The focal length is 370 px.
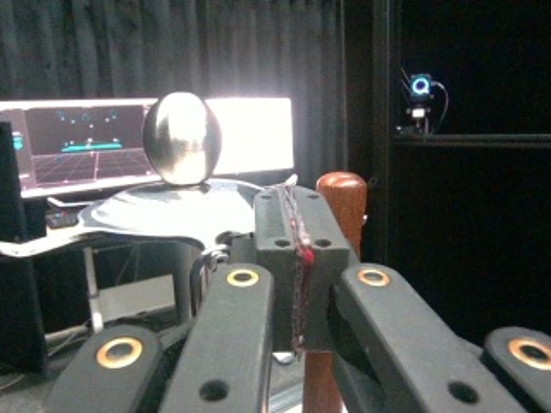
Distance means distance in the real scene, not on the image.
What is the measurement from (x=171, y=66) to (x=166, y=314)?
1369 mm

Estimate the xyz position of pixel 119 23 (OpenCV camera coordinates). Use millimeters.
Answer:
(-767, -903, 1773)

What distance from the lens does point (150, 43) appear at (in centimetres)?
186.2

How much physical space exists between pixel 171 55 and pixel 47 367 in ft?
5.127

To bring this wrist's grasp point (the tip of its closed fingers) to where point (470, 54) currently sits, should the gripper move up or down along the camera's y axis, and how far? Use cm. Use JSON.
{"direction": "up", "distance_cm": 52.1}

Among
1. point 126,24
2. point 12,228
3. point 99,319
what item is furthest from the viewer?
point 126,24

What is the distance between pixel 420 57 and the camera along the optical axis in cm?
143.1

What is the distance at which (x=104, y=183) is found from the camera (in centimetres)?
144.1

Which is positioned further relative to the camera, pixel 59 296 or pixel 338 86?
pixel 338 86

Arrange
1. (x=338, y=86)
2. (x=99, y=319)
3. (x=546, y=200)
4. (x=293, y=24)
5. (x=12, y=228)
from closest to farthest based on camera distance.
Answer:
(x=546, y=200), (x=12, y=228), (x=99, y=319), (x=293, y=24), (x=338, y=86)

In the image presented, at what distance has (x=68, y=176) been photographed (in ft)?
4.467

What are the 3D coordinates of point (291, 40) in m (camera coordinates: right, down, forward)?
(0.097, -1.022, 2.296)

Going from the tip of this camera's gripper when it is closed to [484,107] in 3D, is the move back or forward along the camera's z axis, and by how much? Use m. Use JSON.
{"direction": "forward", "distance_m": 1.180}

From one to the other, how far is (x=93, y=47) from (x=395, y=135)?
1.443 metres

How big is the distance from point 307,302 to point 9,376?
6.714 feet

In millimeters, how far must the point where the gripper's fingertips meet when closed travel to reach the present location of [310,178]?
2411

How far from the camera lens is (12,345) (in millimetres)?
1441

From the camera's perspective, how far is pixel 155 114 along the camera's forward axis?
13.8 cm

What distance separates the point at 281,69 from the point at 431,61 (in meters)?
1.075

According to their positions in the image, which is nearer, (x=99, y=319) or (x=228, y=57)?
(x=99, y=319)

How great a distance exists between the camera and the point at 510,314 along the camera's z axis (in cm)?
130.6

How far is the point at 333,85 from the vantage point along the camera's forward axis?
250.1cm

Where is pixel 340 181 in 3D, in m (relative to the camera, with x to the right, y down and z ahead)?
(0.020, -0.008, 0.119)

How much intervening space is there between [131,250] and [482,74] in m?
1.664

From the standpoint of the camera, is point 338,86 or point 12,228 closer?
point 12,228

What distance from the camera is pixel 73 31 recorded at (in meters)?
1.672

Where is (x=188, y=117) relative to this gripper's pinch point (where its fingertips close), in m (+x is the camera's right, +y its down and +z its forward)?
(-0.035, -0.040, 0.025)
